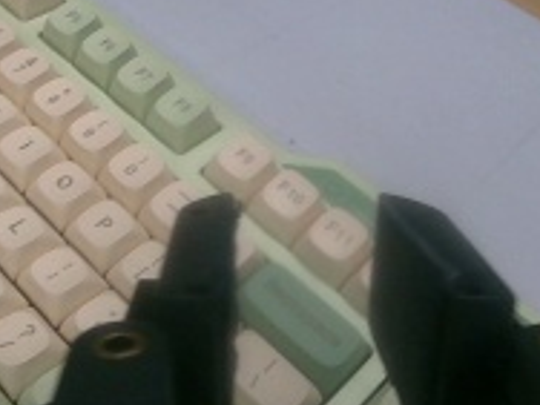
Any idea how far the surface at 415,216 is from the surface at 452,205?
Roughly 16.8 cm
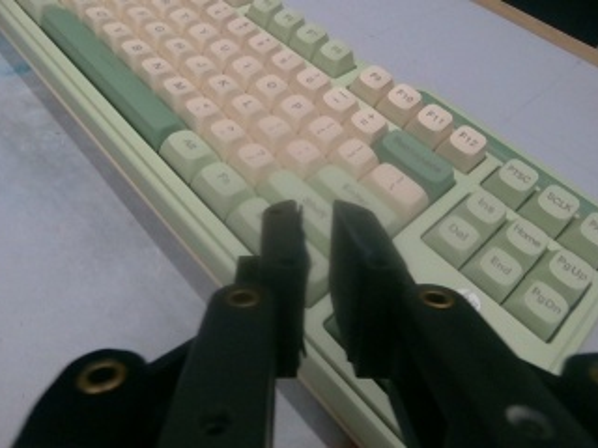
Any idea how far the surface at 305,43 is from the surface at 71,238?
Roughly 15.5 cm
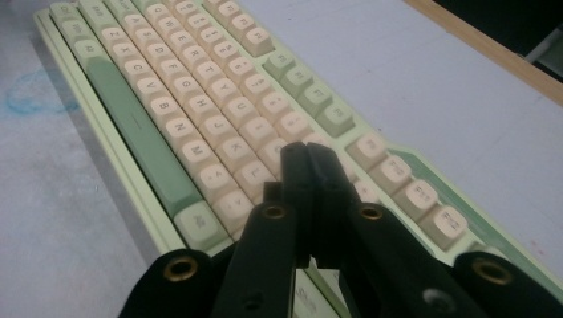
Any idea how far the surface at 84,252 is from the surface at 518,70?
Roughly 46.2 cm
